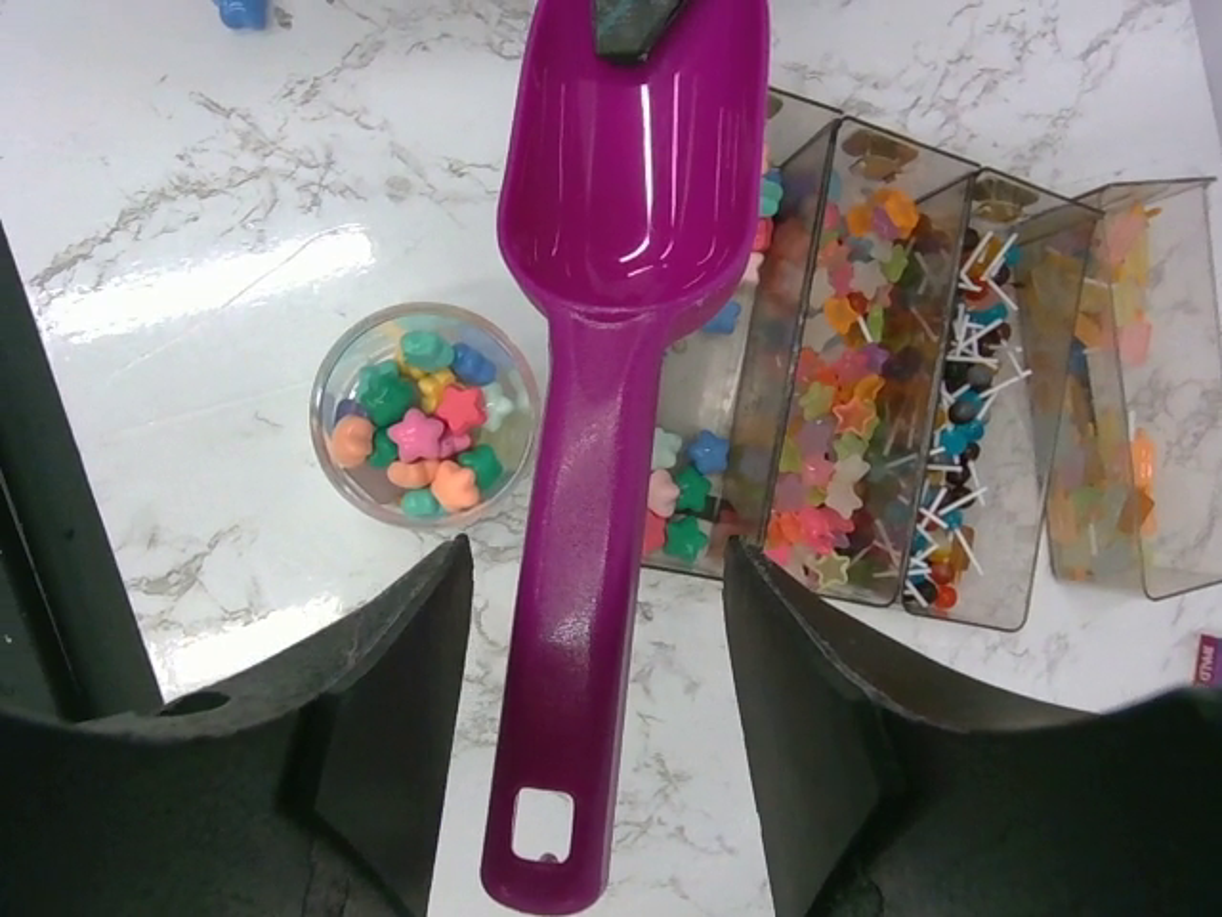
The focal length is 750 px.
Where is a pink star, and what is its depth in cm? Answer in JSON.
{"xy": [417, 434], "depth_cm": 32.8}
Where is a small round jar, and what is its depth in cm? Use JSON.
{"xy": [367, 354], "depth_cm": 33.6}
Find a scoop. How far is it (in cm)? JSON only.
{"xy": [631, 195], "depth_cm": 18.4}
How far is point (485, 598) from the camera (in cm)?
37.5
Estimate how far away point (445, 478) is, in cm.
33.6
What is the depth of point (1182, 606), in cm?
49.0
